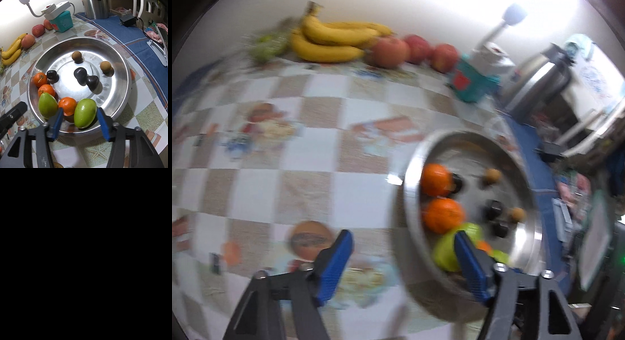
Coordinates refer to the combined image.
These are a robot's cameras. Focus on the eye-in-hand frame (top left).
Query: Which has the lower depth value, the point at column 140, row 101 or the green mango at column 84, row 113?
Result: the green mango at column 84, row 113
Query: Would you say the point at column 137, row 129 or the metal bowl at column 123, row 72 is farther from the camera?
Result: the metal bowl at column 123, row 72
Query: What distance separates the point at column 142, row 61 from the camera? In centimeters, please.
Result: ~17.2 centimeters
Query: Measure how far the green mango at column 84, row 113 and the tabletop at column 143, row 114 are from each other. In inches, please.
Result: ~5.1 inches
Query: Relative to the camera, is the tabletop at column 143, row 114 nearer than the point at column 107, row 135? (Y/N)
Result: N
